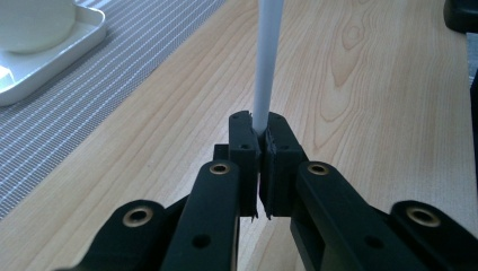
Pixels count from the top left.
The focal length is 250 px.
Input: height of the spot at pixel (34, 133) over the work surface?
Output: 0.0 inches
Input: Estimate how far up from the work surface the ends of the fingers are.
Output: 2.5 inches
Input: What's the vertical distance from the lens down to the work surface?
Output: 6.1 inches
